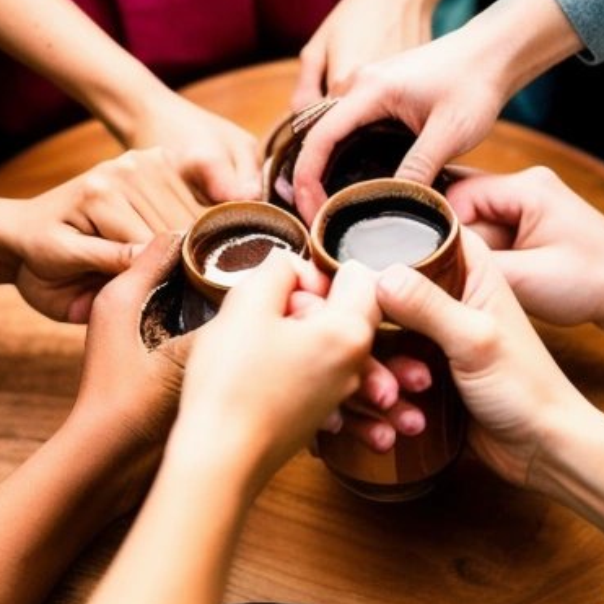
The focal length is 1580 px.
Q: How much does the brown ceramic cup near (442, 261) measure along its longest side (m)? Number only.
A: 0.170
